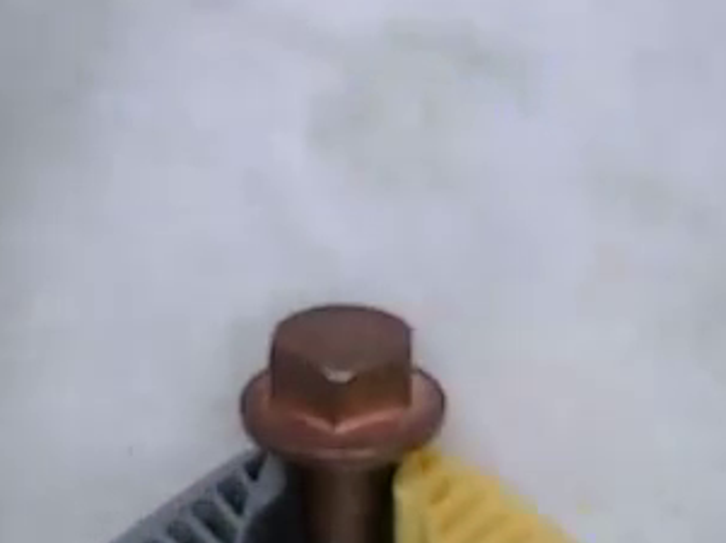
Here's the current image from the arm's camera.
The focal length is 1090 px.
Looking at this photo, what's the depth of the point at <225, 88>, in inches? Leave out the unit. 5.4
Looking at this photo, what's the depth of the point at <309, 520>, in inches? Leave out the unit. 4.8
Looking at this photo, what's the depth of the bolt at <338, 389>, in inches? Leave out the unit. 4.6
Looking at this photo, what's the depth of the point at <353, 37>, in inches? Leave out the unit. 5.2
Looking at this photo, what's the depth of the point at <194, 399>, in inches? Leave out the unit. 5.8
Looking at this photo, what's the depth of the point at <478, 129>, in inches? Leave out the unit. 5.2
